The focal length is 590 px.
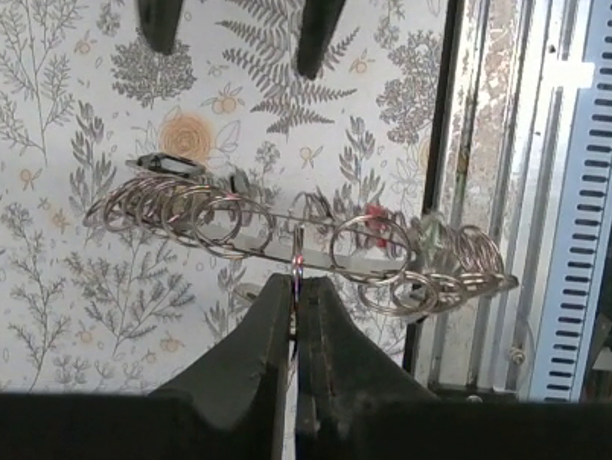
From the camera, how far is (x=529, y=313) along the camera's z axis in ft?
1.480

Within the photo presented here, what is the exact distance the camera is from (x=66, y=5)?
423 millimetres

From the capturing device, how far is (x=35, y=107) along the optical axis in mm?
439

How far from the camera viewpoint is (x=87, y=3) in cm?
42.2

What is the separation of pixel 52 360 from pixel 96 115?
7.88 inches

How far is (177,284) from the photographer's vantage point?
0.460 metres

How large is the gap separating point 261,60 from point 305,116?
0.169ft

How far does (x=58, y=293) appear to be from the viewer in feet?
1.529

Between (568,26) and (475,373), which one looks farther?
(475,373)

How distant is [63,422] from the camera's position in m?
0.033

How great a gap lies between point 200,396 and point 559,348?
1.444 ft

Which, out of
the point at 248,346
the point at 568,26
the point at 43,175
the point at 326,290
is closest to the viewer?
the point at 248,346

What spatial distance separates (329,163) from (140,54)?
159 millimetres

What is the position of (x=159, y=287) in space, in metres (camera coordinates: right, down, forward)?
(-0.114, 0.044, 0.461)

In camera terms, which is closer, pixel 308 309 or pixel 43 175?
pixel 308 309

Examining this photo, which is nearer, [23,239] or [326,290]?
[326,290]

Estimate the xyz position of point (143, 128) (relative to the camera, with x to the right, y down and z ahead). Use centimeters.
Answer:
(-12.1, -7.5, 43.8)

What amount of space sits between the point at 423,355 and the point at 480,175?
14.5 centimetres

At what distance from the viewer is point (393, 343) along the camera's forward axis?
46.1cm

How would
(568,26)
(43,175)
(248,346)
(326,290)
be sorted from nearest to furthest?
(248,346) → (326,290) → (568,26) → (43,175)

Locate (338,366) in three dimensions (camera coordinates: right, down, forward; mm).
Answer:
(5, 20, 86)

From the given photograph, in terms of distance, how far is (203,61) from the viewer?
0.426 meters

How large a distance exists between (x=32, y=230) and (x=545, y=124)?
1.292 ft
